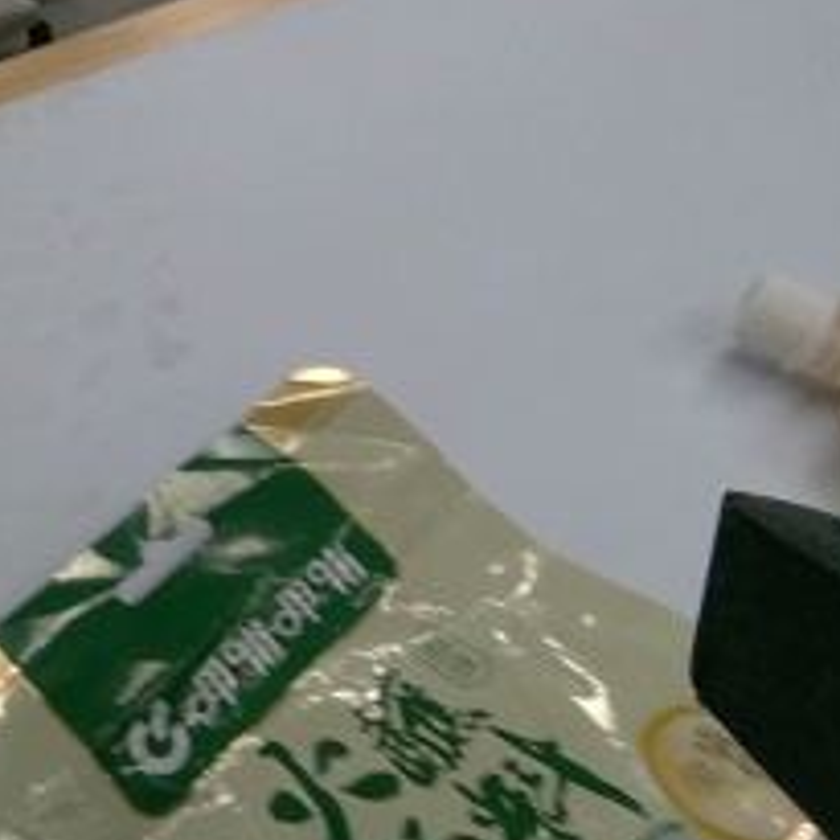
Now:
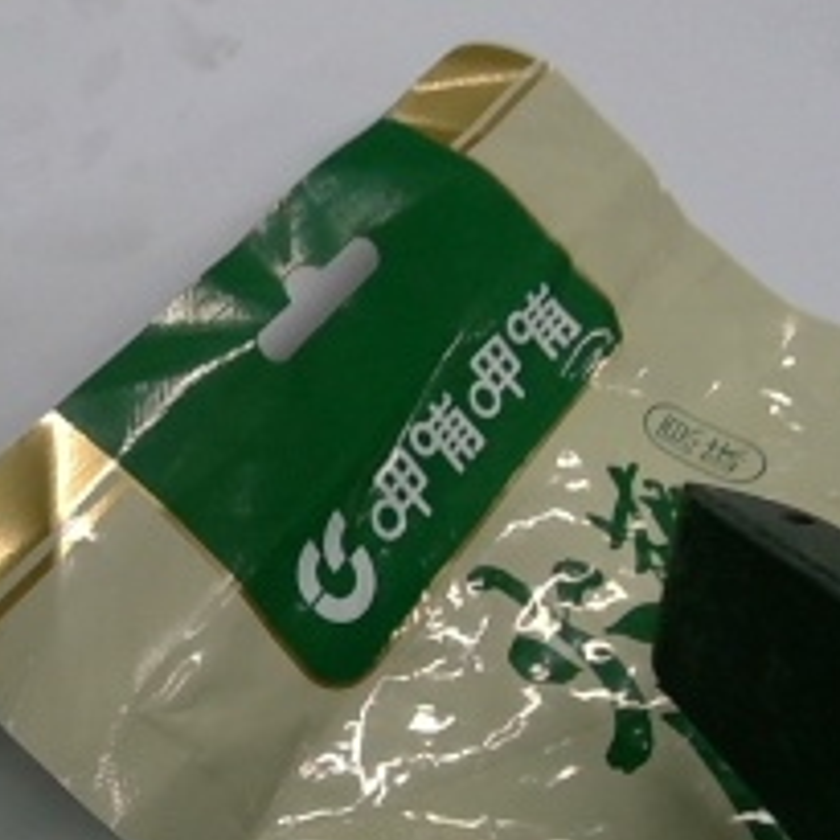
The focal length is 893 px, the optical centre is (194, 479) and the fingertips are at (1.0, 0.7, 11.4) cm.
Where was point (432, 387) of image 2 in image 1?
[244, 616]
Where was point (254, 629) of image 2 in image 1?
[96, 776]
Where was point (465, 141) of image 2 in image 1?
[294, 441]
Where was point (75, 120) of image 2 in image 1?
[70, 410]
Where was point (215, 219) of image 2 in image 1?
[136, 489]
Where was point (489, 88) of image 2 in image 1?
[315, 401]
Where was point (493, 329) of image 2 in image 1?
[295, 575]
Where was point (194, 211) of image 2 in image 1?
[133, 478]
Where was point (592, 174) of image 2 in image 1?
[388, 459]
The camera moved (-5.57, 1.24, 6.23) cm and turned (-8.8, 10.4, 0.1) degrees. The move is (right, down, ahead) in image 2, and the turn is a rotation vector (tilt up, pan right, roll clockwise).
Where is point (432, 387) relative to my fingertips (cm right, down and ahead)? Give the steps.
In image 1: (244, 616)
Lens distortion: small
Corrected for the turn = (244, 616) rotated by (8.8, -10.4, -0.1) degrees = (81, 478)
Disparity in x = 81 − 432 = -351 px
Pixels from centre = 81 − 194 = -113 px
Depth = (focal length × move right − pixels from centre × move ahead) ÷ disparity = (893 × (-5.57) − (-113) × 6.23) ÷ (-351) = (-4974.01 − (-703.99)) ÷ (-351) = -4270.02 ÷ (-351) = 12.2 cm
Right of the camera = (x − centre x) × depth ÷ focal length = (432 − 194) × 12.2 ÷ 893 = 3.3 cm
Down from the camera = (y − centre y) × depth ÷ focal length = (387 − 479) × 12.2 ÷ 893 = -1.3 cm
From the fingertips = (right, down, depth) − fingertips = (3.3, -1.3, 12.2) − (1.0, 0.7, 11.4) = (2.3, -2.0, 0.8) cm
Would closing now pinch that exact spot? maybe
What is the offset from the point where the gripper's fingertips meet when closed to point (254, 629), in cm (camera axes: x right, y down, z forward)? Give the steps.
In image 1: (96, 776)
Lens distortion: small
Corrected for the turn = (96, 776) rotated by (8.8, -10.4, -0.1) degrees = (-66, 638)
Disparity in x = -66 − 254 = -320 px
Pixels from centre = -66 − 194 = -260 px
Depth = (focal length × move right − pixels from centre × move ahead) ÷ disparity = (893 × (-5.57) − (-260) × 6.23) ÷ (-320) = (-4974.01 − (-1619.8)) ÷ (-320) = -3354.21 ÷ (-320) = 10.5 cm
Right of the camera = (x − centre x) × depth ÷ focal length = (254 − 194) × 10.5 ÷ 893 = 0.7 cm
Down from the camera = (y − centre y) × depth ÷ focal length = (629 − 479) × 10.5 ÷ 893 = 1.8 cm
From the fingertips = (right, down, depth) − fingertips = (0.7, 1.8, 10.5) − (1.0, 0.7, 11.4) = (-0.3, 1.1, -0.9) cm
Would closing now pinch that exact spot? yes
